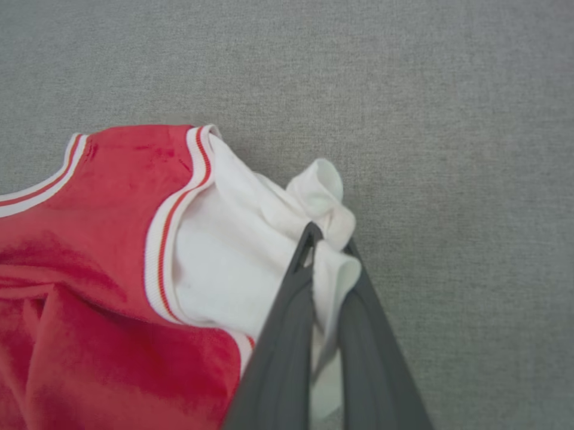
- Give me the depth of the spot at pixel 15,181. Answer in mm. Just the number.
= 226
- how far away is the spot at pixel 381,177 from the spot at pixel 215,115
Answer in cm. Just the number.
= 11.4
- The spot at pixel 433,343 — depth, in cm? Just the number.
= 14.0
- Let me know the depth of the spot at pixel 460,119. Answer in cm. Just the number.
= 15.6
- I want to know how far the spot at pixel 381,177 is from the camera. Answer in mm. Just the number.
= 160
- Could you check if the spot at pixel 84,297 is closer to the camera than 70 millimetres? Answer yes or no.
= No.
